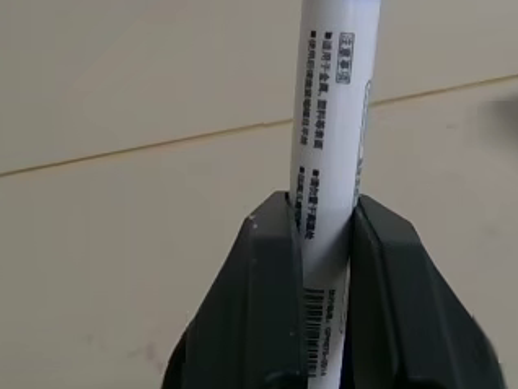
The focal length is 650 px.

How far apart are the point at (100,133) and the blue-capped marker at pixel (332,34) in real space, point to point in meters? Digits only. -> 0.398
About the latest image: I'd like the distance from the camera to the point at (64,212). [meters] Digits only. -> 0.416
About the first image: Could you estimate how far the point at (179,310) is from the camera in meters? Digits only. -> 0.340
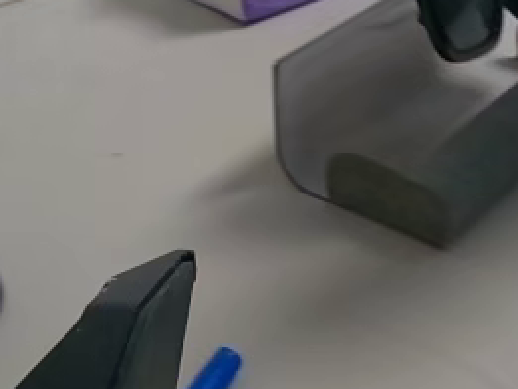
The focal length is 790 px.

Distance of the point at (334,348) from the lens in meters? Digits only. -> 0.262
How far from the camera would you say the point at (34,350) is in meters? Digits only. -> 0.282
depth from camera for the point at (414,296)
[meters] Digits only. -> 0.277
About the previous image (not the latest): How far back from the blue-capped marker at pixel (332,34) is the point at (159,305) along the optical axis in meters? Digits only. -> 0.236
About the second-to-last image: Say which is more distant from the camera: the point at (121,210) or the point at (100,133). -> point at (100,133)
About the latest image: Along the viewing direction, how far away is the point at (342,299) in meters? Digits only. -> 0.281
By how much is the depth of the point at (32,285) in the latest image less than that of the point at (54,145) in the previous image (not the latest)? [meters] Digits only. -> 0.166
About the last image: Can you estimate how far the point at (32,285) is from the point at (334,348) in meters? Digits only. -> 0.124
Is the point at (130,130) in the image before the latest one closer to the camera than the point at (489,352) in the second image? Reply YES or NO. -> NO
